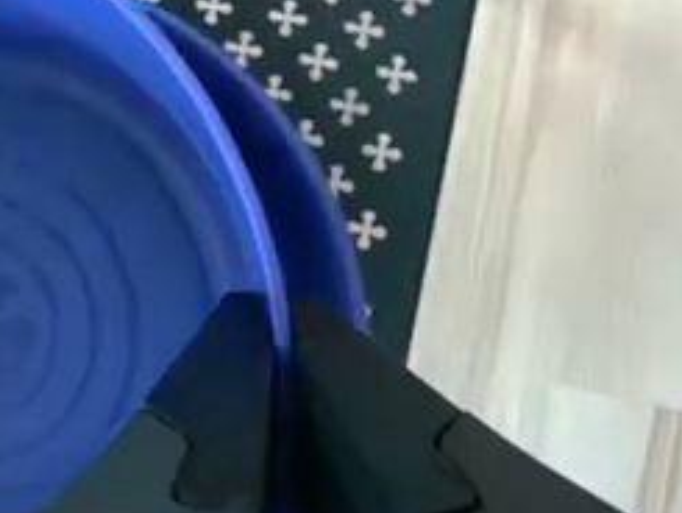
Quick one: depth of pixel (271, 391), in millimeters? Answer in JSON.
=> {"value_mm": 81}
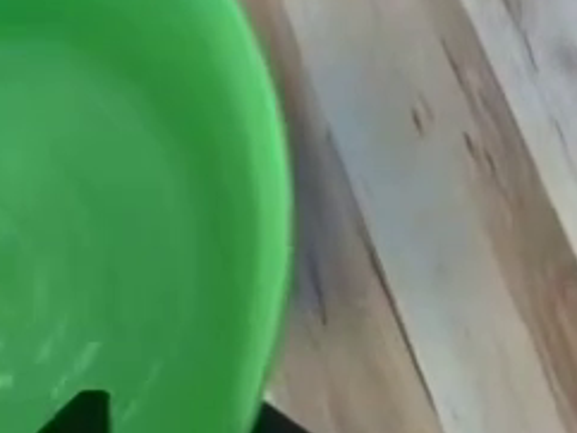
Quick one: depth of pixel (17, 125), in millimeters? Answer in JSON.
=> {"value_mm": 127}
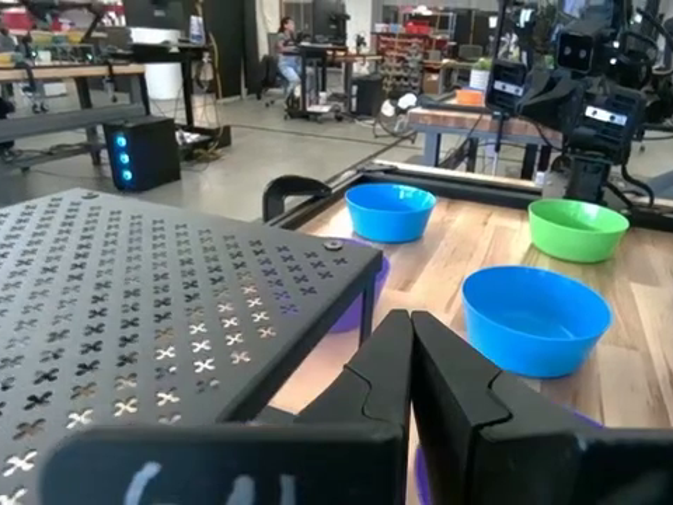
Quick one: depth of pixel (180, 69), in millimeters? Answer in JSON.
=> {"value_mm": 5037}
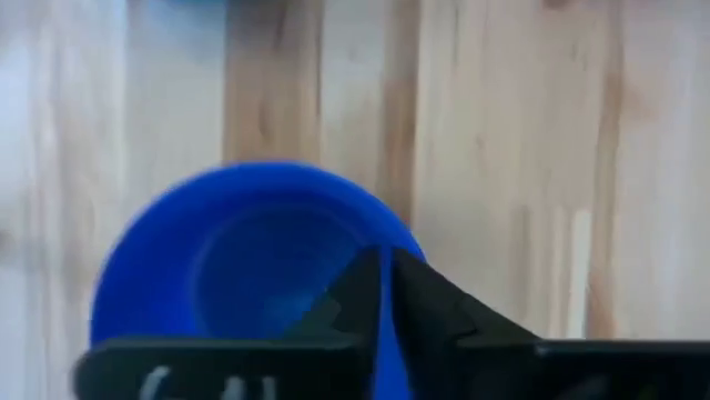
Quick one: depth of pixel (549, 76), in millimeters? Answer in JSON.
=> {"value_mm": 168}
